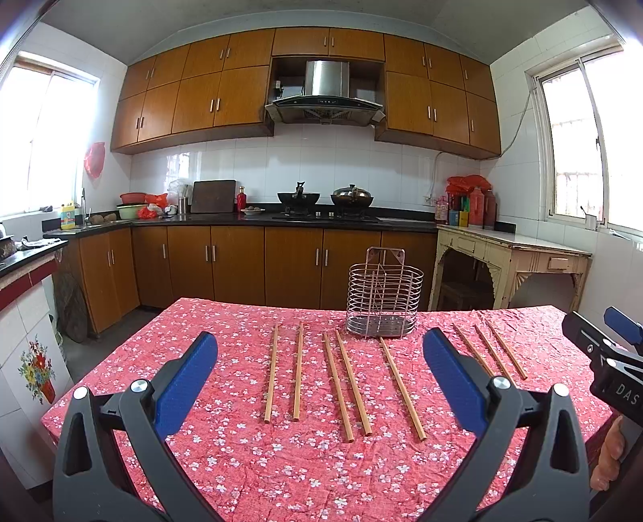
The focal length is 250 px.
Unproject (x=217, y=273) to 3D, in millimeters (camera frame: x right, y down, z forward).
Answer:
(-691, 81, 1557)

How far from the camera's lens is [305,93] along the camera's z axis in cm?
154.3

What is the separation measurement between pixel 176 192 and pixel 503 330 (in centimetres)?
235.3

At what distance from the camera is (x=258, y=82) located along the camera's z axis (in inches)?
56.74

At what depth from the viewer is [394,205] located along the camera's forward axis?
2.010 m

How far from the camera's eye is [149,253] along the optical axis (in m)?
1.519

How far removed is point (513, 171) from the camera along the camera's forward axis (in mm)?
1448

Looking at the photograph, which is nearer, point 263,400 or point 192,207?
point 263,400

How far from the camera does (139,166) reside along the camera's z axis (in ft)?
6.213

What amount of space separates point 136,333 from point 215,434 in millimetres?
294

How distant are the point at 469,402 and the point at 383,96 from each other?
2005mm

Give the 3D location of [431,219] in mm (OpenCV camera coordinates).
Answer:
(976, -364, 2021)

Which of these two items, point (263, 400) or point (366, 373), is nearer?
point (263, 400)

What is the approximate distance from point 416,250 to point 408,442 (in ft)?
4.767

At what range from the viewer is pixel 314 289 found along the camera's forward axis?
1594mm

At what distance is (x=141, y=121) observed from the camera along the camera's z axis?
145.6cm

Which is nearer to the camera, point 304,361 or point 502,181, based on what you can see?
point 304,361
